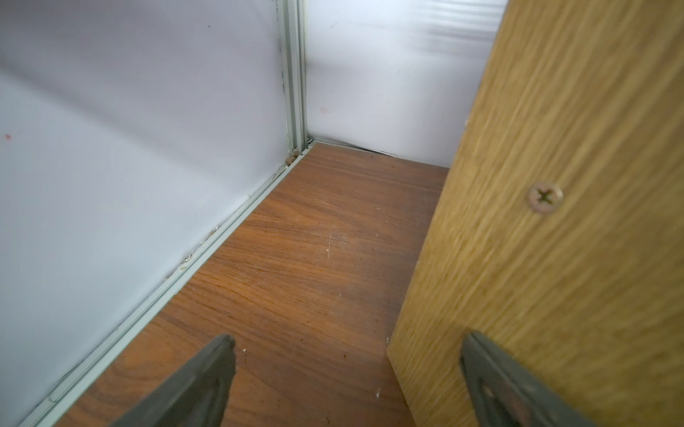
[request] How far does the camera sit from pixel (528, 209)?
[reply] 6.8 cm
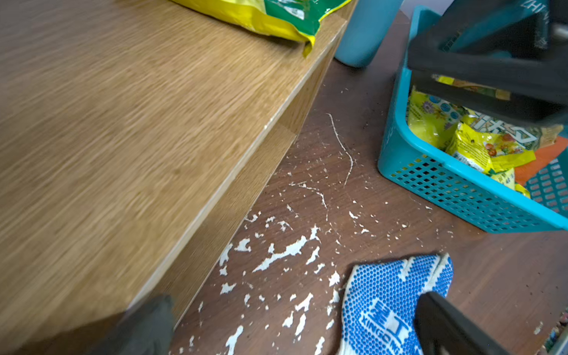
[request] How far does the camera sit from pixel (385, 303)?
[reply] 28.0 cm
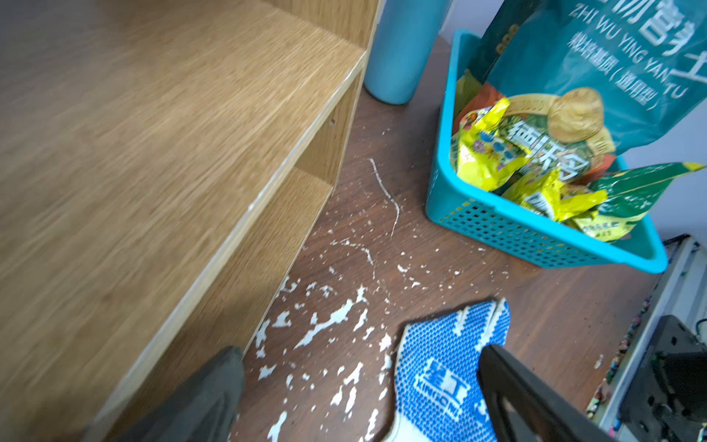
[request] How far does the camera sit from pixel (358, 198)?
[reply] 33.1 cm
